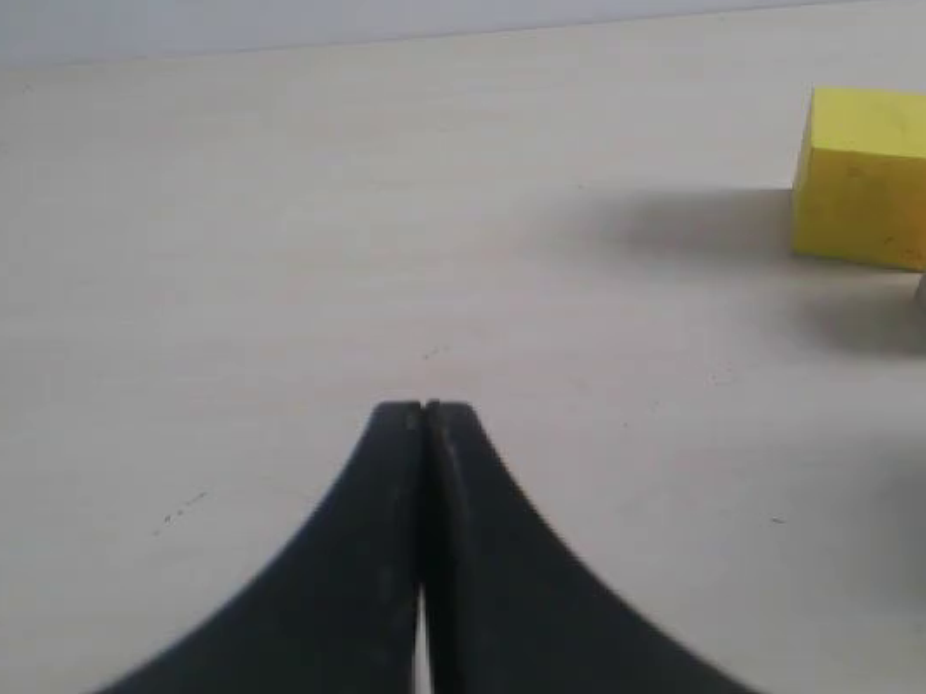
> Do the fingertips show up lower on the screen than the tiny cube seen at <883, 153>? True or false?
True.
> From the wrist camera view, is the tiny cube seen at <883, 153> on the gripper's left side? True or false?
false
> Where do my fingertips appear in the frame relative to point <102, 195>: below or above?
The fingertips appear below point <102, 195> in the frame.
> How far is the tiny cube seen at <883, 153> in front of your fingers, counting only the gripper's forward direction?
Something like 0.256m.
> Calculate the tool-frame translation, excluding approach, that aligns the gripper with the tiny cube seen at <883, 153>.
The gripper should go 0.195m to the right and 0.024m down.
